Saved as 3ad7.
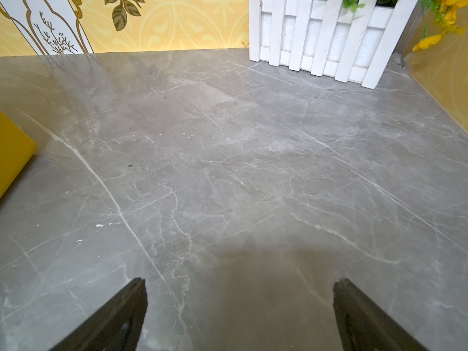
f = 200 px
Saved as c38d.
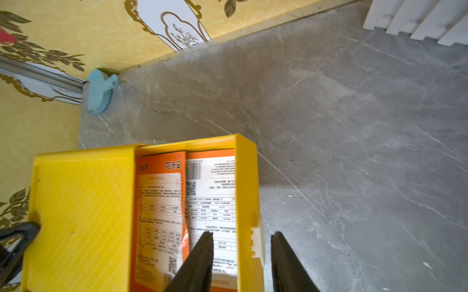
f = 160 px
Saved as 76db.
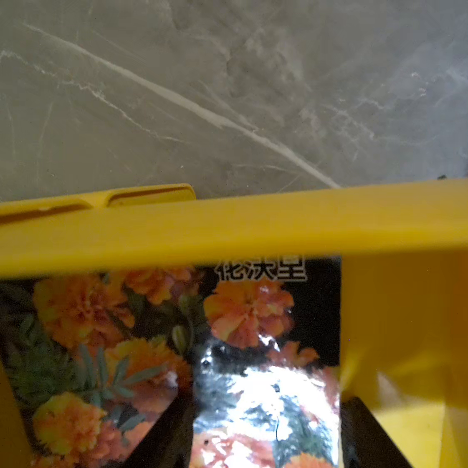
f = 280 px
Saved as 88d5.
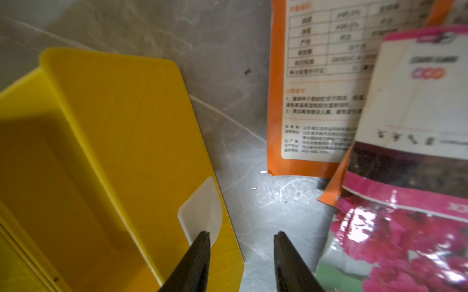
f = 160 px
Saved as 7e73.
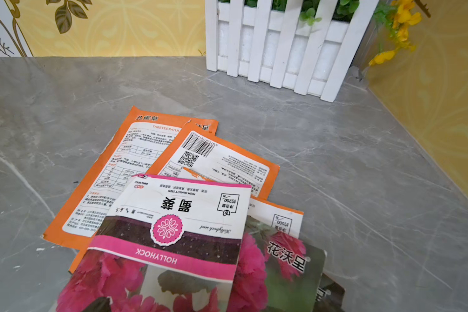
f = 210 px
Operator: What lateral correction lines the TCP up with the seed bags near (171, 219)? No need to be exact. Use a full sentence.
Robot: For the fingers to line up with the seed bags near (171, 219), the hand should shift 3 centimeters left.
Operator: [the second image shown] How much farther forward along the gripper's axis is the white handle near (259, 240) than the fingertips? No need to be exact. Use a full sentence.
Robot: For the fingertips to be even with the white handle near (259, 240), the arm must advance 3 centimeters.
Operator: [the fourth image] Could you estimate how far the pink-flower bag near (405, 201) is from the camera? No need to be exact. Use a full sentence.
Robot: Judging by eye, the pink-flower bag near (405, 201) is 8 centimeters from the camera.
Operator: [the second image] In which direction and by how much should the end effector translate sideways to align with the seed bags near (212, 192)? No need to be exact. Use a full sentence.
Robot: The horizontal offset in the image from the tool tip to the seed bags near (212, 192) is 3 centimeters left.
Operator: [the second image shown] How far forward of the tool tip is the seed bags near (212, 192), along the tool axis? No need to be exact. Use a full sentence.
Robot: Along where the gripper points, the separation between its tips and the seed bags near (212, 192) is 9 centimeters.
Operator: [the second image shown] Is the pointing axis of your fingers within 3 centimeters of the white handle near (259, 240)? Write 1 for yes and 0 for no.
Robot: 0
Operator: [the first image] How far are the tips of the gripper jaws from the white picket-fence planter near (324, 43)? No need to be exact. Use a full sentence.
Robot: The white picket-fence planter near (324, 43) sits 31 centimeters from the gripper's fingertips.
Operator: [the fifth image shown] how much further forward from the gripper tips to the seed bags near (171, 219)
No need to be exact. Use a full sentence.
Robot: For the fingertips to be even with the seed bags near (171, 219), the arm must advance 7 centimeters.
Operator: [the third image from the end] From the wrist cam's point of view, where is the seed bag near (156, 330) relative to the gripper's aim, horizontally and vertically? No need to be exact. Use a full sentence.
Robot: In the plane normal to the approach direction, the tool must move to align with the seed bag near (156, 330) by 4 centimeters left and 2 centimeters up.
